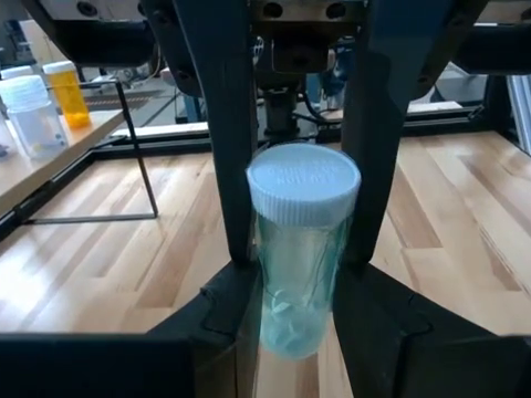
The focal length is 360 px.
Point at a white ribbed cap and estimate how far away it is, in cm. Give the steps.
Pixel: (302, 175)
Endpoints: (250, 185), (358, 185)
Size in the image = 358 - 250 = 108 px
Physical size ≈ 2.5 cm
Depth = focal length × physical size / size in the image = 360 × 2.5 / 108 = 8.3 cm
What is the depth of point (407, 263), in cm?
34.7
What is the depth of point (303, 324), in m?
0.10
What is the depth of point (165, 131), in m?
0.76
